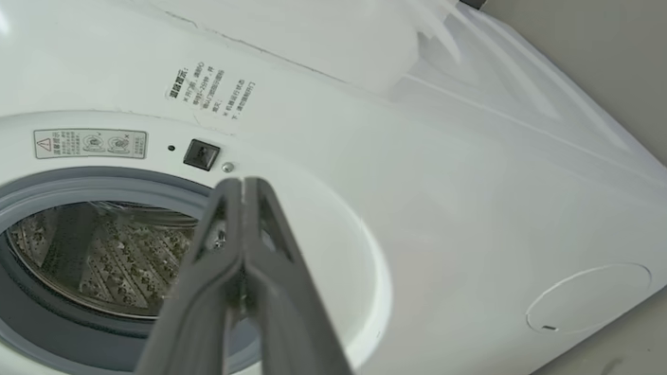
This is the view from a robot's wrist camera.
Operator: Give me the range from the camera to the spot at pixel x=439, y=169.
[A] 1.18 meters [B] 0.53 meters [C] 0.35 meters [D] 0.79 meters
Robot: [C]
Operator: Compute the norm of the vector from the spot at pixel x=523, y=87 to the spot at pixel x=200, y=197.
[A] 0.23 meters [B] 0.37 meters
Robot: [B]
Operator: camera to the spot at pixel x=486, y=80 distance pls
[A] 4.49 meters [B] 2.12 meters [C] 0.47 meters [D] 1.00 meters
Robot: [C]
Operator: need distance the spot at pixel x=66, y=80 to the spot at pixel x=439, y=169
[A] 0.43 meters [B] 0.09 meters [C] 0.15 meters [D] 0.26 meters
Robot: [D]
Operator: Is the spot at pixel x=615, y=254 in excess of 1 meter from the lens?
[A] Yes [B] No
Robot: [B]
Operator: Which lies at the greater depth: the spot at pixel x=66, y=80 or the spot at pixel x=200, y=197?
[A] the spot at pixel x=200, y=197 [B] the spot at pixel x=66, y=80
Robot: [A]
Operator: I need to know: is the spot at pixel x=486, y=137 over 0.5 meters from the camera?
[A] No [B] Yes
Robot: [A]
